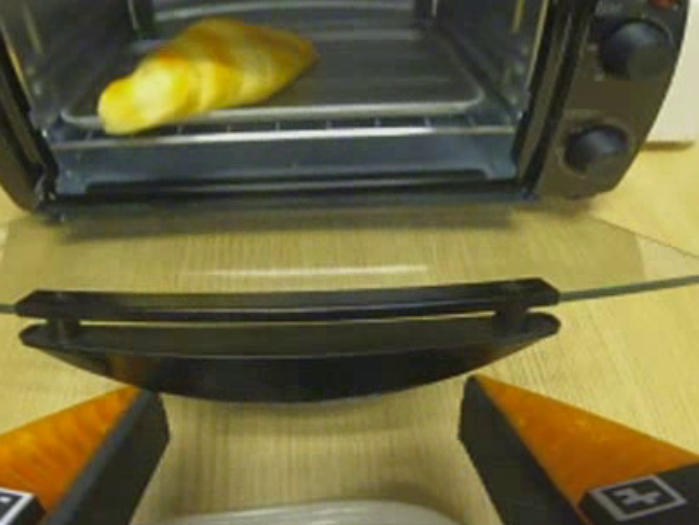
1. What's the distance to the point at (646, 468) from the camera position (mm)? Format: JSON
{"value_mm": 101}
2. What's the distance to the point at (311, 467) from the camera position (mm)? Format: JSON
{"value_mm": 218}
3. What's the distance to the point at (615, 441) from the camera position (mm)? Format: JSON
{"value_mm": 115}
